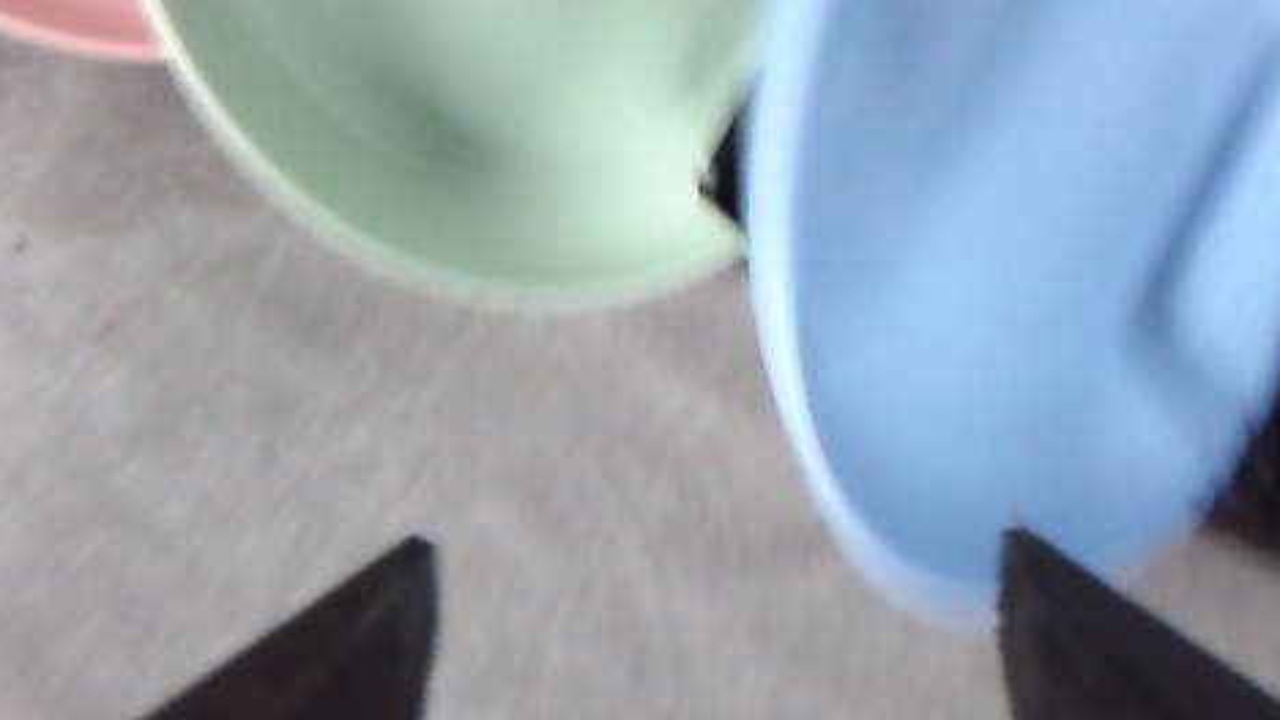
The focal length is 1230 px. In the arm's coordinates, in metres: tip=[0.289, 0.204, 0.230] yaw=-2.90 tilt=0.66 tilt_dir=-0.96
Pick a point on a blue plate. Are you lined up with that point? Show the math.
Blue plate: at (1100, 116)
Where the gripper would land if lowered vertically: (858, 579)
Error right in the picture ~ 0.047 m
Error up in the picture ~ 0.095 m
Picture right, in the arm's axes = (cos(yaw), sin(yaw)) = (cos(-2.90), sin(-2.90)) = (-0.971, -0.239)
Picture up, in the arm's axes = (-sin(yaw), cos(yaw)) = (0.239, -0.971)
Move = error right * picture right + error up * picture up = 0.047 * (-0.971, -0.239) + 0.095 * (0.239, -0.971) = (-0.023, -0.103) m
Target = tip + move = (0.289, 0.204) + (-0.023, -0.103) = (0.266, 0.101) m
Distance to move = sqrt((-0.023)**2 + (-0.103)**2) = 0.106 m
Lined up (within 0.02 m)? 0.106 >= 0.02, so no
